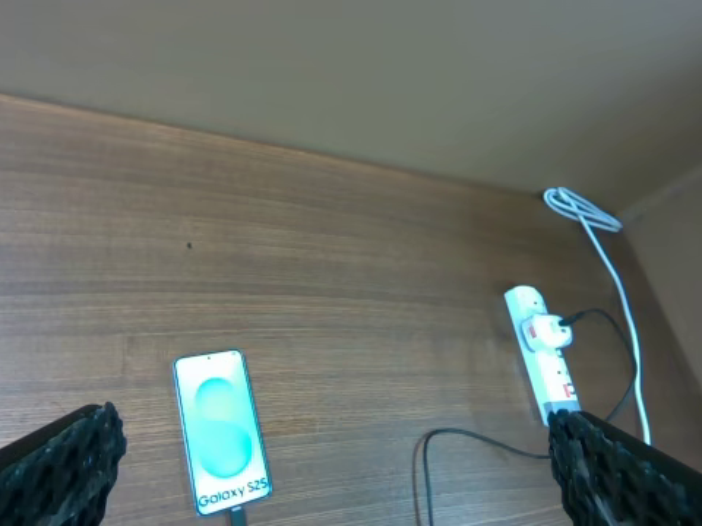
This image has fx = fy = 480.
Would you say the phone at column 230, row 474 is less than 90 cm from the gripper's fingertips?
Yes
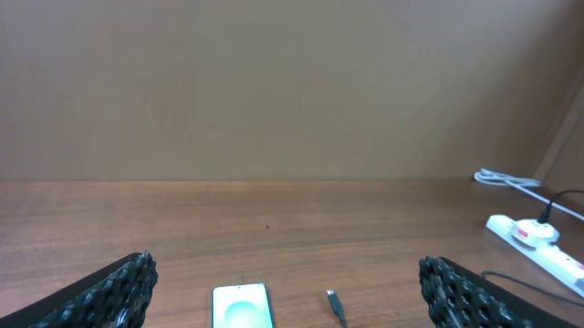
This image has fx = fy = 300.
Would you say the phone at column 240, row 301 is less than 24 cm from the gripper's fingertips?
No
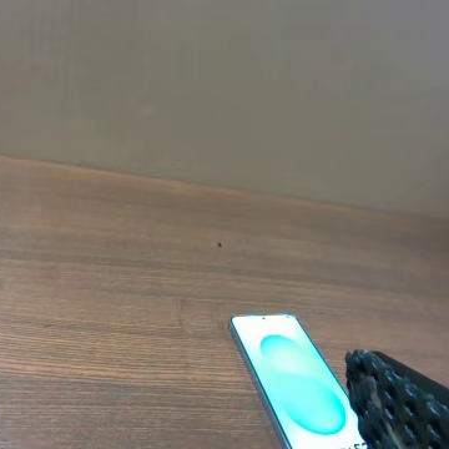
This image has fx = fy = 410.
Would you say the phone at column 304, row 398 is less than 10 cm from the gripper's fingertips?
No
